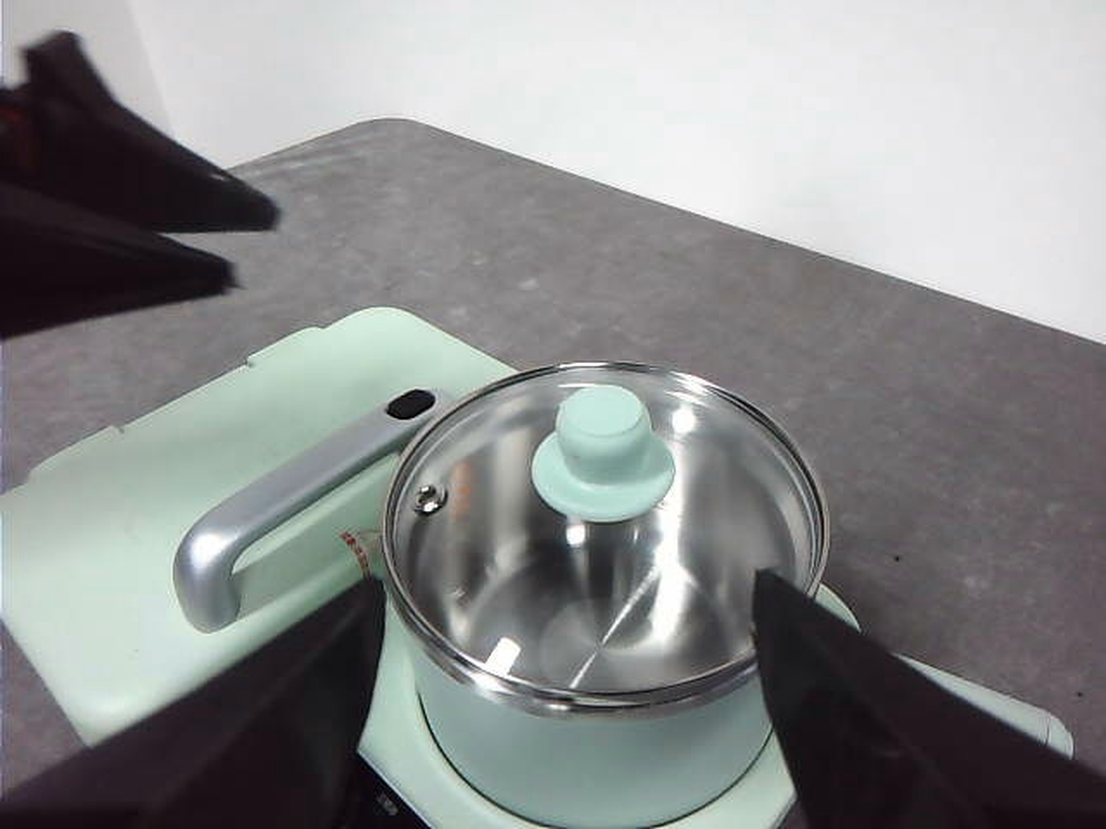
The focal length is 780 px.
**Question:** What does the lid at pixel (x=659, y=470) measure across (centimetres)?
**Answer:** 15.2 cm.

